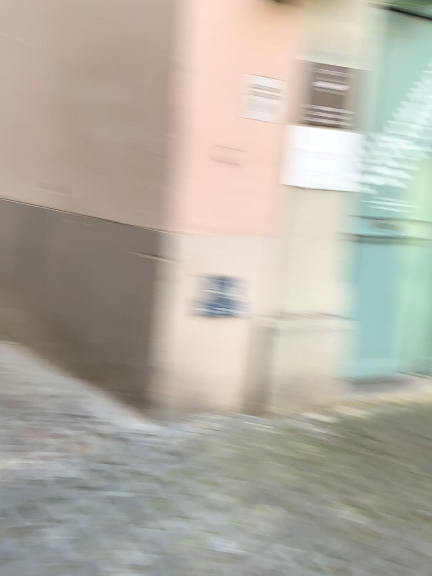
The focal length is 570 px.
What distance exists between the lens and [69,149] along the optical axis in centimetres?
262

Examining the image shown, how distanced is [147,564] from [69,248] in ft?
4.82

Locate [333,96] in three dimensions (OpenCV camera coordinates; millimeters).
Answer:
(537, -876, 2565)

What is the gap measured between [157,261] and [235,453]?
3.03 feet

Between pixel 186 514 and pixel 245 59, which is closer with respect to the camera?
pixel 186 514

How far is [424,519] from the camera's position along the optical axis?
6.96 ft

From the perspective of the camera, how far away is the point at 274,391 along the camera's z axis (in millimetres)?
2847

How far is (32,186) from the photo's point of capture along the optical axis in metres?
2.81

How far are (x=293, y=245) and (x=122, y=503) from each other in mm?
1468

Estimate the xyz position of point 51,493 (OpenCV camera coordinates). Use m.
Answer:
(-0.61, 0.76, 2.10)

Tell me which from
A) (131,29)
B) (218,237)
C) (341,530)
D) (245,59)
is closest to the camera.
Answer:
(341,530)

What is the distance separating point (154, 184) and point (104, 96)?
17.2 inches

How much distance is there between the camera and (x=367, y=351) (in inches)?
120

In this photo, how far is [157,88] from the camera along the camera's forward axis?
95.4 inches

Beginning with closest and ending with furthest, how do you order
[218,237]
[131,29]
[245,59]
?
[131,29] < [245,59] < [218,237]

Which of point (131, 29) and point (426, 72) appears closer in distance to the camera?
point (131, 29)

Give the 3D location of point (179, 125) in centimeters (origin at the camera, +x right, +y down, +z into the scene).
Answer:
(-17, -75, 260)

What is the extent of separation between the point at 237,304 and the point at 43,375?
3.58 ft

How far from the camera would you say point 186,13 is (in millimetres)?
2405

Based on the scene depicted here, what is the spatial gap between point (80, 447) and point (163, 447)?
0.35 metres

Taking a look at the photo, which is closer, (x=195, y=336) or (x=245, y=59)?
(x=245, y=59)

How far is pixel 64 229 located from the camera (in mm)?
2695

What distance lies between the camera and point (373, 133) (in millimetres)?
2957
